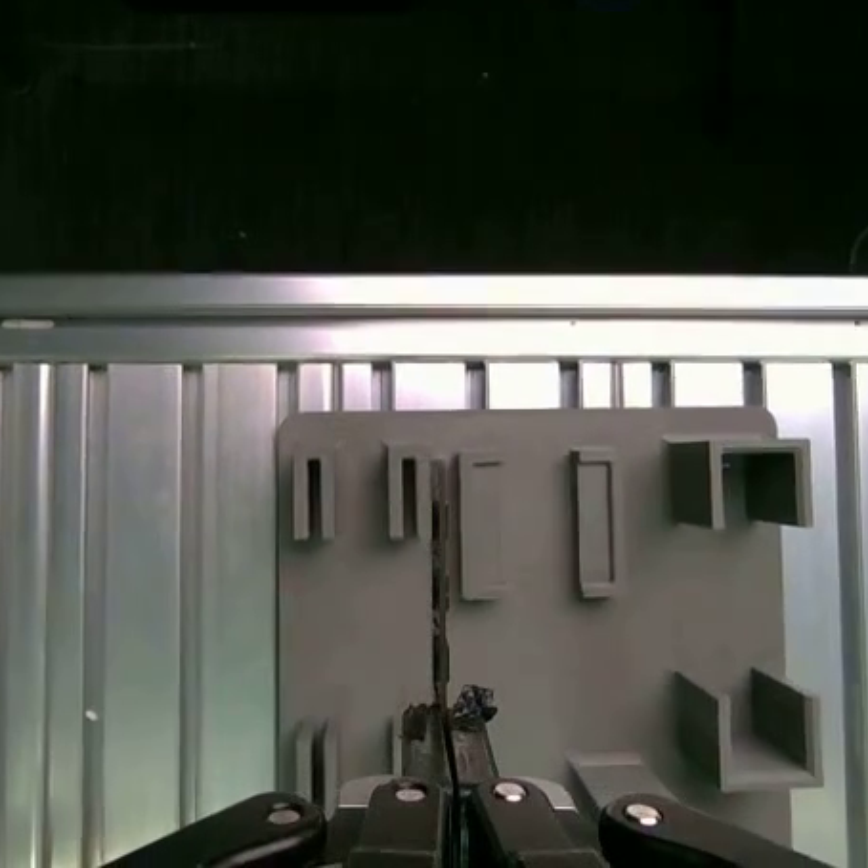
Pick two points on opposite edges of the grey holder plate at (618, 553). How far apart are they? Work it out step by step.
Actual span ≈ 20.6 cm
Opposite edges: (279, 626), (780, 623)
Span in the image = sqrt((780 - 279)^2 + (626 - 623)^2) = 501 px
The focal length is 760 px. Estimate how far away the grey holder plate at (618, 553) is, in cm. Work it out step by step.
Depth = focal length * actual span / span in the image = 760 * 20.6 / 501 = 31.2 cm
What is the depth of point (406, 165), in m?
1.124
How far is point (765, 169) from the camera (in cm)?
114.5
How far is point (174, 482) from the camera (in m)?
0.313
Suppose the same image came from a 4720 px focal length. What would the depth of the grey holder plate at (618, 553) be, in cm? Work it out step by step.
Depth = focal length * actual span / span in the image = 4720 * 20.6 / 501 = 194.1 cm
